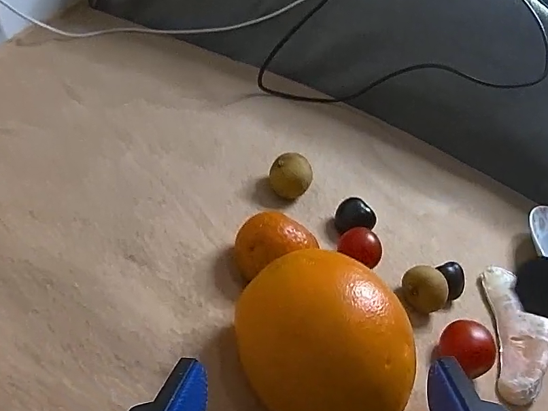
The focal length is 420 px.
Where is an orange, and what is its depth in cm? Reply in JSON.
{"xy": [326, 339], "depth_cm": 12.9}
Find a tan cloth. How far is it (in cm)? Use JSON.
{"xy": [12, 274], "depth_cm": 13.8}
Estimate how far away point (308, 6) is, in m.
0.327
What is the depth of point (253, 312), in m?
0.143
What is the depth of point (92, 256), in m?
0.163
